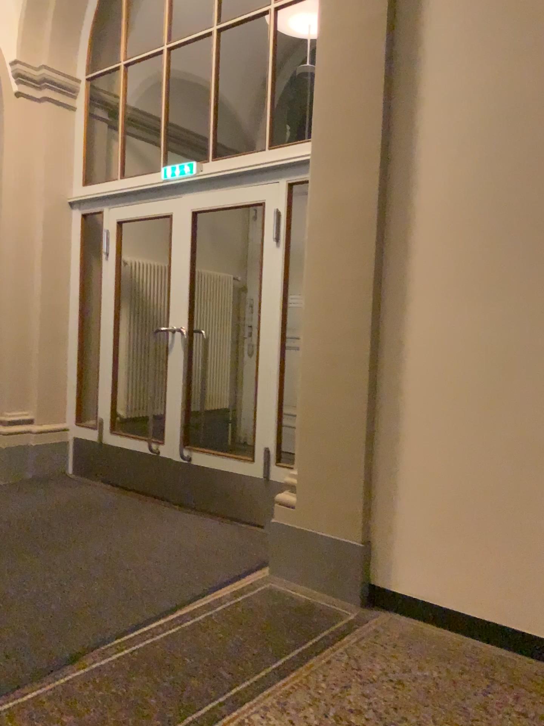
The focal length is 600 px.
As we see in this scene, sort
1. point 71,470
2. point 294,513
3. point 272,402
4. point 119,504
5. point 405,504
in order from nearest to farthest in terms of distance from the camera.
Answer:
point 405,504
point 294,513
point 272,402
point 119,504
point 71,470

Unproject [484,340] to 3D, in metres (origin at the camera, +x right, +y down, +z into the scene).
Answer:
(0.89, -0.06, 2.50)

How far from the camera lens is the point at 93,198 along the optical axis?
4844mm

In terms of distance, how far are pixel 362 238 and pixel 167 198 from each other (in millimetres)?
2028

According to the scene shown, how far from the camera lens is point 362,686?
2119 millimetres

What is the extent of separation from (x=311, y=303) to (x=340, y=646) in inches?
59.5

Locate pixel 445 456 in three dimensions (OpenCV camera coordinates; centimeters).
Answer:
(75, 44, 261)

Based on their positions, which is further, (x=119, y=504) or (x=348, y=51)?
(x=119, y=504)

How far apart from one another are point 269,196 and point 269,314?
29.6 inches

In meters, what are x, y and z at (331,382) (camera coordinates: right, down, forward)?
(0.29, 0.13, 2.88)

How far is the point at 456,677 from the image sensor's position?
220cm

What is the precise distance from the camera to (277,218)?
3.75 m

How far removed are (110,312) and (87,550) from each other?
6.75ft

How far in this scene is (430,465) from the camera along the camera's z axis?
2648mm

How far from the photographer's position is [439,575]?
2.62 meters

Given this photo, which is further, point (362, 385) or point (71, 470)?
point (71, 470)

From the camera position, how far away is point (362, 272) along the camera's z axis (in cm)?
276

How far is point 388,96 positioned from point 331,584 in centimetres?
228

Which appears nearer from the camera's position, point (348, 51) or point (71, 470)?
point (348, 51)

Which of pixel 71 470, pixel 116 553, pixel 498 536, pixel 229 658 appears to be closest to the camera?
pixel 229 658

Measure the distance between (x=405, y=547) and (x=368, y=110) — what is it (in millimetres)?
1988

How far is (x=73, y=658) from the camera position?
7.25 feet

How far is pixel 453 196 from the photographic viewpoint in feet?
8.47
